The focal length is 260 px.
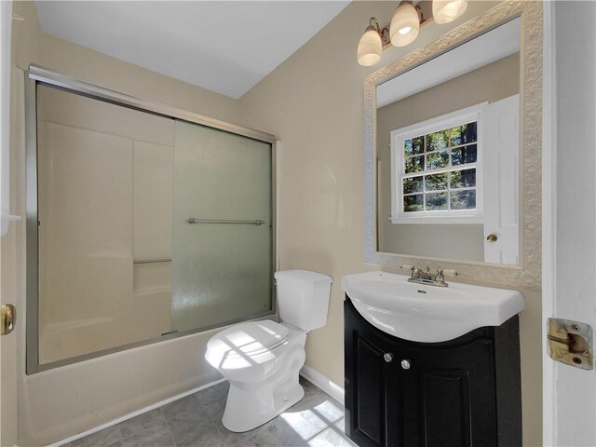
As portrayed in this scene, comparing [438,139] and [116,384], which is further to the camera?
[116,384]

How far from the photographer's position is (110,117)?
214cm

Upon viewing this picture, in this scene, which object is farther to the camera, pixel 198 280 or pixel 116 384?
pixel 198 280

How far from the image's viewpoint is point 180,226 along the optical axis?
71.1 inches

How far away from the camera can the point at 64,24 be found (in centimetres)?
170

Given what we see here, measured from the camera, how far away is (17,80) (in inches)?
47.3

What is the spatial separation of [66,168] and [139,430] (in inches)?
70.9

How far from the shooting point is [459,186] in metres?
1.12

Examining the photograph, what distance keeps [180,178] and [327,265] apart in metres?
1.17

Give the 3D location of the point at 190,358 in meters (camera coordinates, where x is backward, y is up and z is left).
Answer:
(-1.75, -0.89, 0.71)

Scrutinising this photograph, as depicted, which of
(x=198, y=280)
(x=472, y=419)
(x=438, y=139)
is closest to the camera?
(x=472, y=419)

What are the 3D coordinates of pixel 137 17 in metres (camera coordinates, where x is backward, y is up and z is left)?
(-1.65, 1.29, 1.00)

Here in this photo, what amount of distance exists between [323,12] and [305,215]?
1.27 meters

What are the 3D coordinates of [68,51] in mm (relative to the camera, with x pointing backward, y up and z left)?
(-1854, 1207, 1613)

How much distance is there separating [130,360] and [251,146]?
1.65 m

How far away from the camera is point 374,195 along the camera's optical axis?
56.1 inches

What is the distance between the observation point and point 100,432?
1383 mm

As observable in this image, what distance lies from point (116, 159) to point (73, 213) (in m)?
0.54

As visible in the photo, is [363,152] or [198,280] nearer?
[363,152]

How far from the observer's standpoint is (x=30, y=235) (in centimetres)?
125

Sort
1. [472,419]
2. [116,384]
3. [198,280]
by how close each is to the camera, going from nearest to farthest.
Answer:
1. [472,419]
2. [116,384]
3. [198,280]

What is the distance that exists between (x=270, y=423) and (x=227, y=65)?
2.51 meters

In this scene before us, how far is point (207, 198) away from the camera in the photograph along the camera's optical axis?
1.93m
